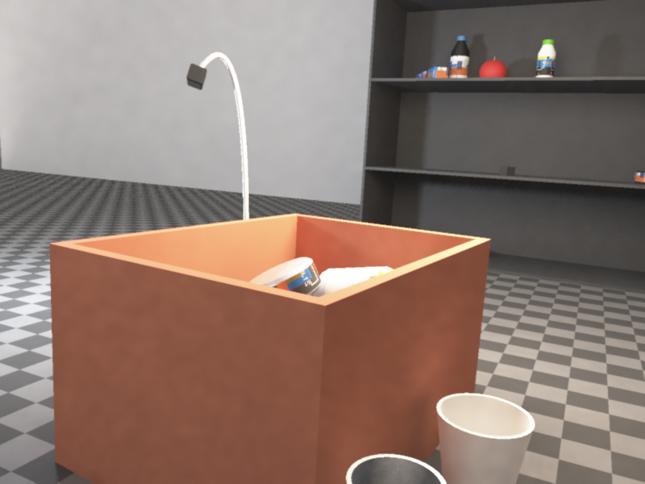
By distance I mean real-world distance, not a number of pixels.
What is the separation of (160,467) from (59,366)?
0.148 metres

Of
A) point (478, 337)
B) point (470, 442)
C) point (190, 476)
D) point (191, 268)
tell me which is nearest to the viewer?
point (190, 476)

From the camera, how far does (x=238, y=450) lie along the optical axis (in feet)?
1.346

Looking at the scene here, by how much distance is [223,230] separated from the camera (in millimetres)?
691

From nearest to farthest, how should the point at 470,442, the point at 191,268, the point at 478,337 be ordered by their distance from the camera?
the point at 470,442 < the point at 191,268 < the point at 478,337

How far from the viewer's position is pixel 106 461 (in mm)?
499

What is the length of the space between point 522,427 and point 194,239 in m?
0.406

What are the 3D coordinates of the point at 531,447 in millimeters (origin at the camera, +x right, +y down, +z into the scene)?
(237, 233, 623)

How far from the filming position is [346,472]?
416 mm

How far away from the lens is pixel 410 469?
0.387m

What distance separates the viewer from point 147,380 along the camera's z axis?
1.496 feet

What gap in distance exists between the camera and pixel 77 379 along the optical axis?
1.669 feet

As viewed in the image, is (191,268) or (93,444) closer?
(93,444)

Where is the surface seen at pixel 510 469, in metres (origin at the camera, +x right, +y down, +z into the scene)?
(0.168, 0.203, 0.490)

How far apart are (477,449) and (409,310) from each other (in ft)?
0.446

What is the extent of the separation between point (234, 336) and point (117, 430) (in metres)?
0.175

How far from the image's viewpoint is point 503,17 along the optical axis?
175.8 cm

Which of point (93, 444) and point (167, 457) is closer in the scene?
point (167, 457)

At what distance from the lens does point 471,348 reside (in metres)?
0.681

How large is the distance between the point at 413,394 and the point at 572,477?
0.204 m

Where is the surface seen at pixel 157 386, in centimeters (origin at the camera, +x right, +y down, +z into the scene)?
(-13.5, 11.9, 45.1)

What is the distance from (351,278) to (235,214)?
2010 mm

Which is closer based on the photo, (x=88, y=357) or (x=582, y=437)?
(x=88, y=357)
